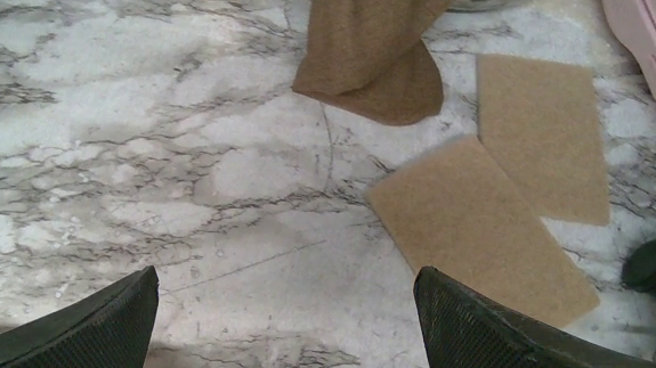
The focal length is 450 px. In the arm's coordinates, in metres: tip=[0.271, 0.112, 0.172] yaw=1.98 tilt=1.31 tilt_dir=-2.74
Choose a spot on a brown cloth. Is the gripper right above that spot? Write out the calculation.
Brown cloth: pixel (367, 65)
Where the gripper would land: (279, 357)
Gap right in the image ≈ 0.056 m
Gap up in the image ≈ 0.175 m
Image right, in the arm's axes = (cos(yaw), sin(yaw)) = (cos(1.98), sin(1.98)) = (-0.398, 0.917)
Image up, in the arm's axes = (-sin(yaw), cos(yaw)) = (-0.917, -0.398)
Move = gap right * image right + gap up * image up = 0.056 * (-0.398, 0.917) + 0.175 * (-0.917, -0.398) = (-0.183, -0.018) m
Goal = tip + move = (0.271, 0.112) + (-0.183, -0.018) = (0.088, 0.094) m
Distance to move = sqrt((-0.183)^2 + (-0.018)^2) = 0.184 m
Lined up (within 0.02 m)? 0.184 >= 0.02, so no
